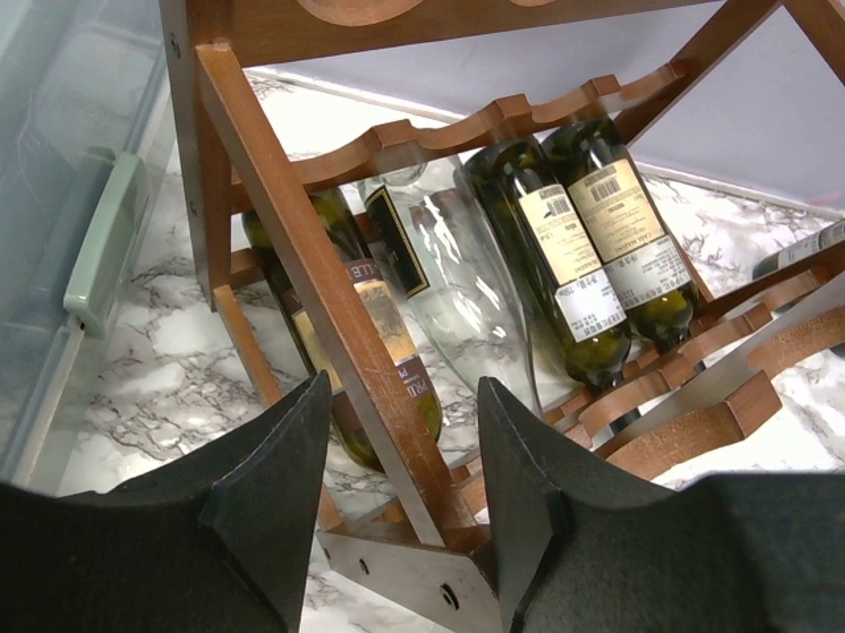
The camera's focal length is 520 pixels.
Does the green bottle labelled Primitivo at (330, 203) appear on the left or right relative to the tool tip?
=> From the hand's current position, the green bottle labelled Primitivo at (330, 203) is to the left.
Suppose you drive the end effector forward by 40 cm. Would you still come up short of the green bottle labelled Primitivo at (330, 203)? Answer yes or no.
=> No.
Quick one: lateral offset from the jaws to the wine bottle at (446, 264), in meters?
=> The horizontal offset in the image from the tool tip to the wine bottle at (446, 264) is 0.022 m right.
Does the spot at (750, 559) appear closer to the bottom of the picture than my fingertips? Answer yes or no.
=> Yes.
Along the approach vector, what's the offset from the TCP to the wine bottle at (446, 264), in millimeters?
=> Looking down the gripper's axis, the fingertips are behind the wine bottle at (446, 264) by 194 mm.
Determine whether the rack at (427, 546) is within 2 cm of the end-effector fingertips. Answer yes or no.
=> No.
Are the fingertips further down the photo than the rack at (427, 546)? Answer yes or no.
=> No.
